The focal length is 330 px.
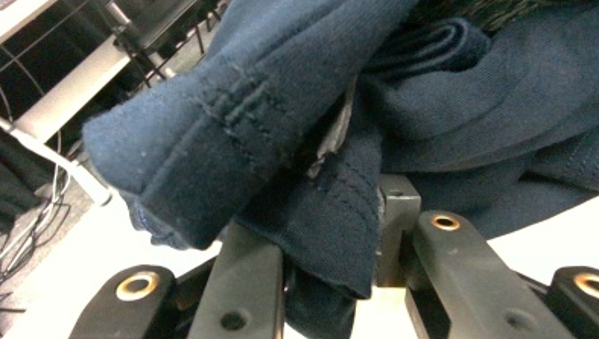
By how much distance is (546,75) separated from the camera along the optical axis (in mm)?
86

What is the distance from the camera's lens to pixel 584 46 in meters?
0.087

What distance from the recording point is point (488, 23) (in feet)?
0.302

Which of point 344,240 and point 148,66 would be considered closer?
point 344,240

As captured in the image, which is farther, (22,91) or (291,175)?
(22,91)

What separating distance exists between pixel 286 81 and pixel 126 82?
2245 millimetres

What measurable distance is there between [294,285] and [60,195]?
211.7 cm

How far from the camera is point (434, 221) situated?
0.256 ft

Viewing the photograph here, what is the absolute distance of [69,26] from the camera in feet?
5.514

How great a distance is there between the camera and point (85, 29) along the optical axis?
5.694ft

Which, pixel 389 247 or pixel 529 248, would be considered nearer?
pixel 389 247

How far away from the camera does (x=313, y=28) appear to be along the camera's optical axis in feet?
0.213

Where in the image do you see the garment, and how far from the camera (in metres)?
[286, 140], 0.067 metres

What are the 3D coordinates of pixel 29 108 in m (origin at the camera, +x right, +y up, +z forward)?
(-1.349, 0.304, 1.658)

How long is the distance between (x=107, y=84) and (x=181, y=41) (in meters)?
0.506

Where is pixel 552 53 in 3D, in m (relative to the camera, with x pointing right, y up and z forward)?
(0.068, 0.031, 0.087)

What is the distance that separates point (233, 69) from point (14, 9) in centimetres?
177.2

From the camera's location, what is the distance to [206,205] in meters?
0.064
